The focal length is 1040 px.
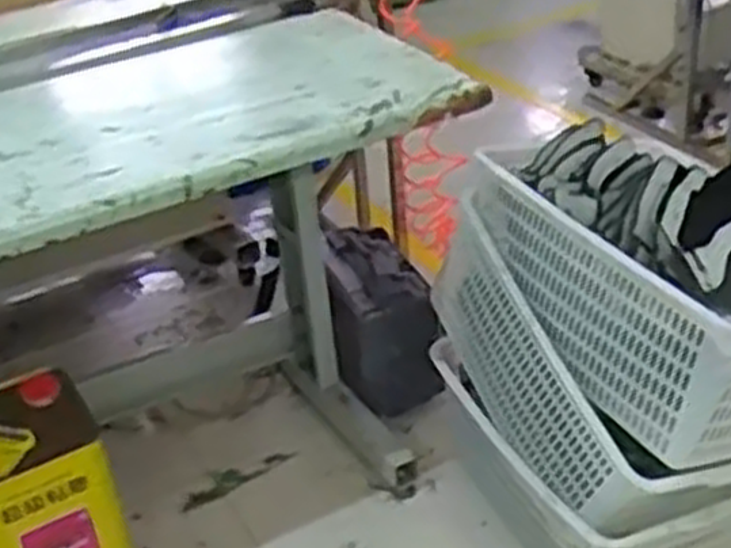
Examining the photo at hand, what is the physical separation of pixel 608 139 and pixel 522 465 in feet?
1.745

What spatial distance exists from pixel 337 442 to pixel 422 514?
0.749 feet

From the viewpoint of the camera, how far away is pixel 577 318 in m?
1.437

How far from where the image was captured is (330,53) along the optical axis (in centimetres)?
168.0

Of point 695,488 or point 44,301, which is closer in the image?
point 695,488

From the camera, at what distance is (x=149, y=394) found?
6.134 ft

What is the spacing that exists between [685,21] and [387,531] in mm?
1697

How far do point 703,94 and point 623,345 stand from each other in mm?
1636

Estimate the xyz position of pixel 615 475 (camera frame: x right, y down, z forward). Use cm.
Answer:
(33.3, 27.0, 140.5)

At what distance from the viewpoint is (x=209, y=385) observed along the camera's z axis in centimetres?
194.9

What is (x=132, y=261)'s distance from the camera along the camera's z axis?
98.03 inches

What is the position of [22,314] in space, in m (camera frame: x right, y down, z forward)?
(-0.754, 0.088, 2.255)

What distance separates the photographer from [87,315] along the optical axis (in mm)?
2401

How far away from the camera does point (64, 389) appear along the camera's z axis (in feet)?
5.086

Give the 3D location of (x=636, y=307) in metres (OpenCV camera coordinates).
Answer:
(0.346, 0.043, 1.350)

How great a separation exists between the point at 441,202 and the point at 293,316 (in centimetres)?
46.9

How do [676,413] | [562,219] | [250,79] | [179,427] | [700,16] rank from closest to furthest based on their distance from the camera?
[676,413], [562,219], [250,79], [179,427], [700,16]

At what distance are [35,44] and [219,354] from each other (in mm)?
648

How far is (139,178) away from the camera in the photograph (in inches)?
54.67

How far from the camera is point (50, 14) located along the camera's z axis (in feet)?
6.640

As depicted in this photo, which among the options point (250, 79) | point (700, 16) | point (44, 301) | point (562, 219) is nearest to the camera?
point (562, 219)

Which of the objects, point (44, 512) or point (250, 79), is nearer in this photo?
point (44, 512)

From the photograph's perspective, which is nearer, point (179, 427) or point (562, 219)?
point (562, 219)
